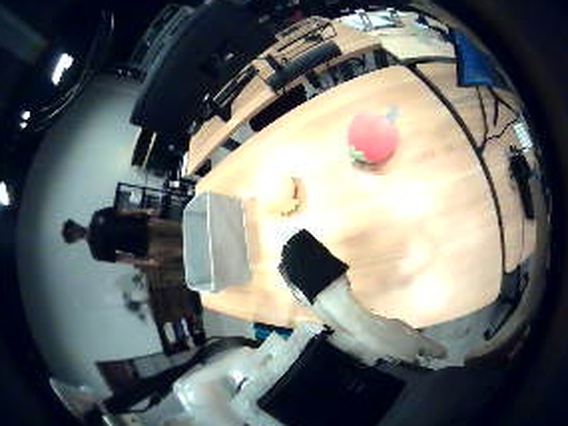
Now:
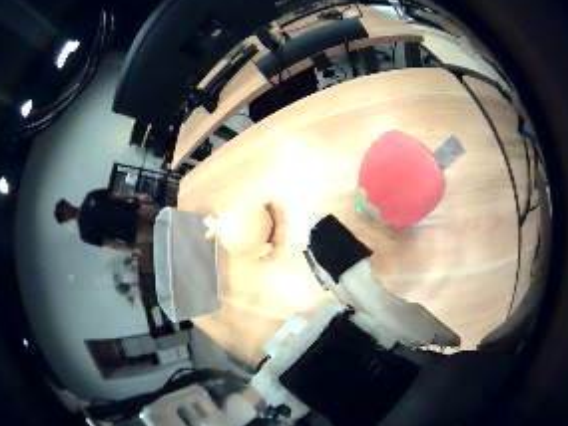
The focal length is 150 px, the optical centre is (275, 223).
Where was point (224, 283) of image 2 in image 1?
[253, 251]
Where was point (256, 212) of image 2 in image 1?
[284, 175]
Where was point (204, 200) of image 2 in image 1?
[229, 188]
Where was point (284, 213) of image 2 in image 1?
[301, 181]
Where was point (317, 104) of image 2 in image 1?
[314, 105]
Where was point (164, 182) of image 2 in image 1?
[168, 200]
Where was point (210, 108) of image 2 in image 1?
[226, 117]
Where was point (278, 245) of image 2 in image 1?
[302, 200]
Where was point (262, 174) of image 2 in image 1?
[280, 157]
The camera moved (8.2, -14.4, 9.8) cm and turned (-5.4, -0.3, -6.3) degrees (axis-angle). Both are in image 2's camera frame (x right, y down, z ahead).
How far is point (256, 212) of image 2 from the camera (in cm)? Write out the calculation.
Same point in image 1: (284, 175)
Lens distortion: small
Corrected for the turn = (284, 175) rotated by (5.4, 0.3, 6.3) degrees = (291, 160)
Shift in y = 160 - 212 = -52 px
Pixels from centre = 160 - 223 = -63 px
Depth = (focal length · move down - pixels from centre · move ahead) / shift = (150 · (-14.4) - (-63) · 9.8) / (-52) = (-2160 - (-617.4)) / (-52) = -1542.6 / (-52) = 29.7 cm
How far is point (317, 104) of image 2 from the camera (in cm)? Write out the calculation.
Same point in image 1: (314, 105)
Lens distortion: too large to triangulate
Estimated depth ≈ 29.4 cm
